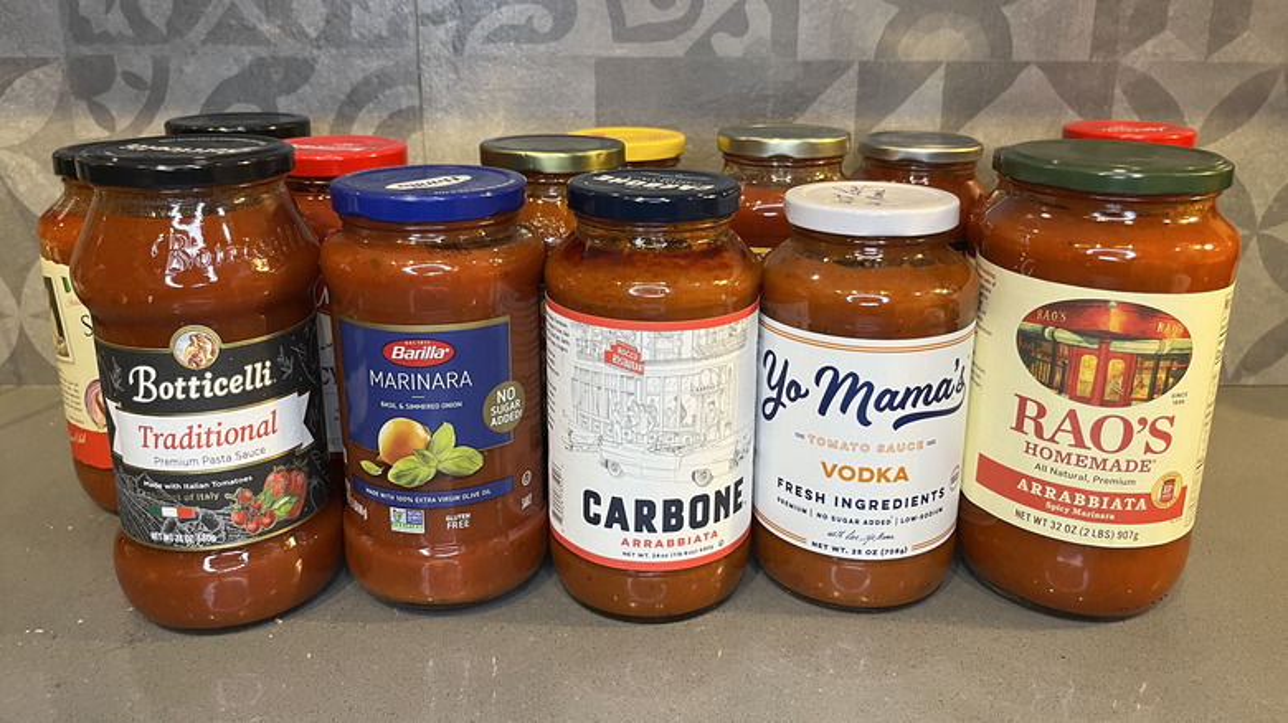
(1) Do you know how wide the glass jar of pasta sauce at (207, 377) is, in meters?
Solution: Probably around 0.081 m.
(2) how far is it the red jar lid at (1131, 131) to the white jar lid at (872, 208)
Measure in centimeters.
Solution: Looks like 22.6 cm.
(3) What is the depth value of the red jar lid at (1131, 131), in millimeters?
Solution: That's 723 mm.
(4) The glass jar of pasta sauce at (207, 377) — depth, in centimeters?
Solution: 56.3 cm, roughly.
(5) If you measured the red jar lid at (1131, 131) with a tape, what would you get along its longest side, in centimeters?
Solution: Around 6.4 cm long.
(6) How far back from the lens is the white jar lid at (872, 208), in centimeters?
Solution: 56.2 cm from the camera.
